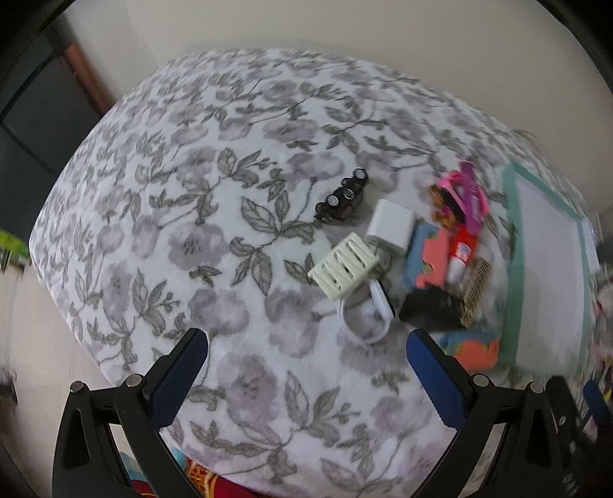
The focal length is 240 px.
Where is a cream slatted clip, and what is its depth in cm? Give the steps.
Pixel: (349, 261)
Edge pixels: (322, 288), (367, 246)
Apparent size = √((367 - 322)² + (288 - 246)²) = 62 px
Actual size ≈ 4.9 cm
Distance = focal length · actual size / apparent size = 240 · 4.9 / 62 = 19.0 cm
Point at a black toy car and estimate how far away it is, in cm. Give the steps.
Pixel: (337, 206)
Edge pixels: (335, 189), (354, 208)
Apparent size = √((354 - 335)² + (208 - 189)²) = 27 px
Actual size ≈ 2.6 cm
Distance = focal length · actual size / apparent size = 240 · 2.6 / 27 = 23.1 cm
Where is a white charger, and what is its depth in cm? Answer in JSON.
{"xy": [392, 223], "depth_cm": 21.0}
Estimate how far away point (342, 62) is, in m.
0.34
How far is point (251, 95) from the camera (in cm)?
31.6
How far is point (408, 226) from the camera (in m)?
0.21
